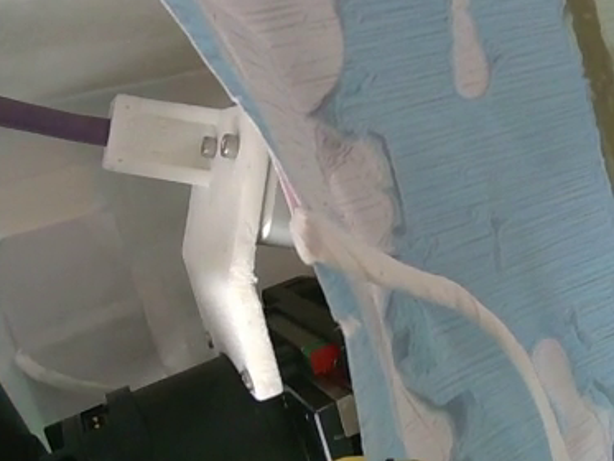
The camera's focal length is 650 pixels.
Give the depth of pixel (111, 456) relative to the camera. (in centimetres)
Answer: 14.8
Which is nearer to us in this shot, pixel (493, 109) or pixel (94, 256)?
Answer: pixel (493, 109)
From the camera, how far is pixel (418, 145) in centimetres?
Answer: 11.1
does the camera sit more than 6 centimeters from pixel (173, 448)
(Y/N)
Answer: Y
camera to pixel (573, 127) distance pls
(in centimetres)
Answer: 13.1
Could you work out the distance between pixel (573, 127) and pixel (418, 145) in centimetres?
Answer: 4.2
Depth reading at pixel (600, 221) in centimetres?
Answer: 13.2
